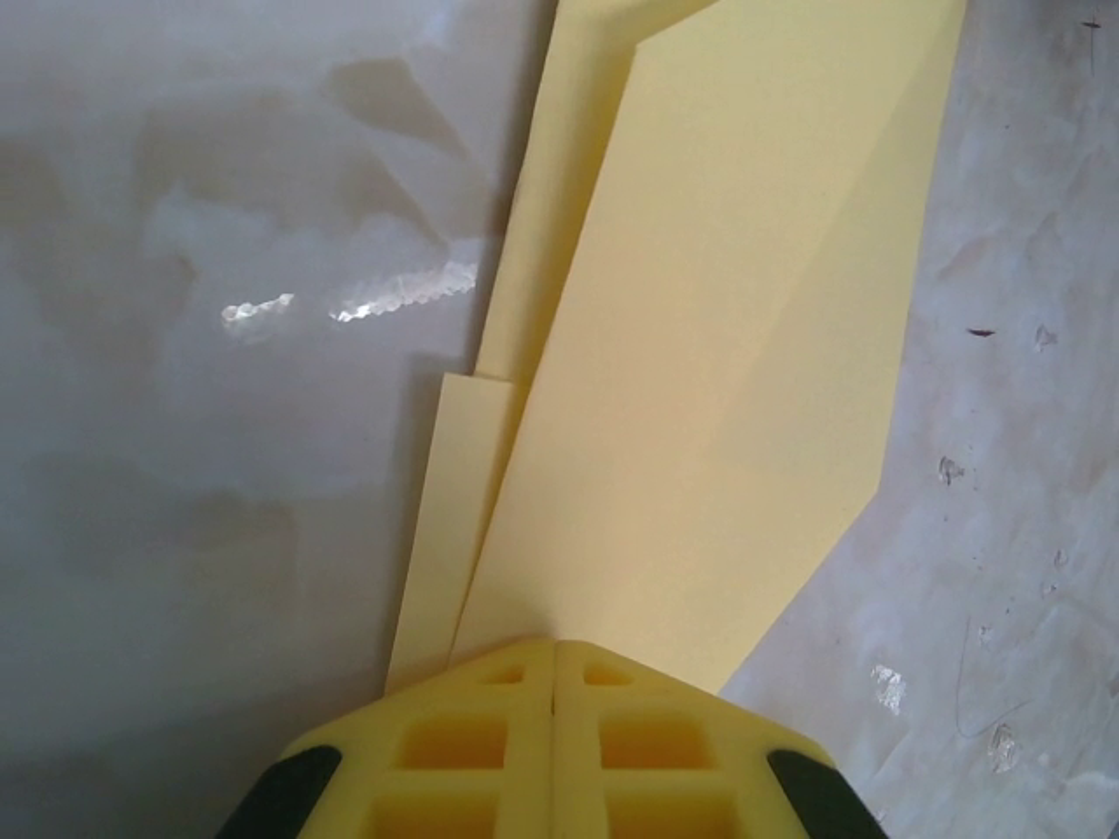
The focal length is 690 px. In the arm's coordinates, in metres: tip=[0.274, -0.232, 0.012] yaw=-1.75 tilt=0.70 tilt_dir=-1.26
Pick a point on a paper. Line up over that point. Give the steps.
Paper: at (700, 350)
Going straight down, the gripper lands at: (546, 671)
Offset right in the picture ≈ 0.027 m
Offset up in the picture ≈ 0.043 m
Picture right, in the arm's axes = (cos(yaw), sin(yaw)) = (cos(-1.75), sin(-1.75)) = (-0.178, -0.984)
Picture up, in the arm's axes = (-sin(yaw), cos(yaw)) = (0.984, -0.178)
Move = offset right × picture right + offset up × picture up = 0.027 × (-0.178, -0.984) + 0.043 × (0.984, -0.178) = (0.038, -0.034) m
Target = tip + move = (0.274, -0.232) + (0.038, -0.034) = (0.312, -0.266) m
Distance to move = √(0.038² + (-0.034)²) = 0.051 m
Lined up already (within 0.02 m)? 0.051 ≥ 0.02, so no
